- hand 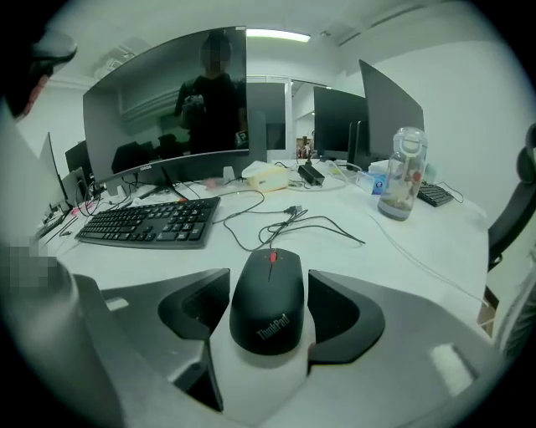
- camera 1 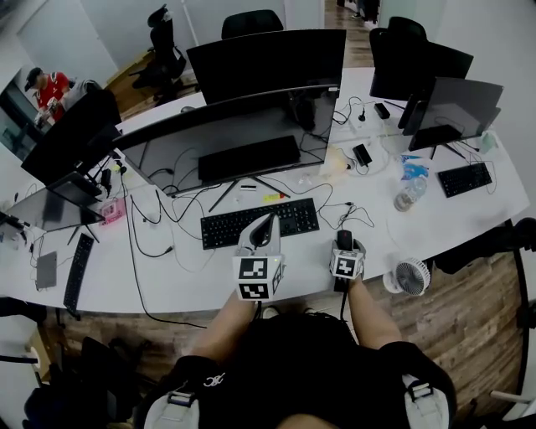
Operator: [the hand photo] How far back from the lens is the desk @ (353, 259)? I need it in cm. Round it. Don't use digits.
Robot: thirteen centimetres
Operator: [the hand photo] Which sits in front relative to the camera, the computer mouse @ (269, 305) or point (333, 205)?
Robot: the computer mouse @ (269, 305)
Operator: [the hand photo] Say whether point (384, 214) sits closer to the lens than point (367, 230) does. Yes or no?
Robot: no
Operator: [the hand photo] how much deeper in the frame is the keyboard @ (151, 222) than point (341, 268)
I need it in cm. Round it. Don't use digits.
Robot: five centimetres
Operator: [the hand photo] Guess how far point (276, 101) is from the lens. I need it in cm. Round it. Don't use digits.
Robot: fifty-two centimetres
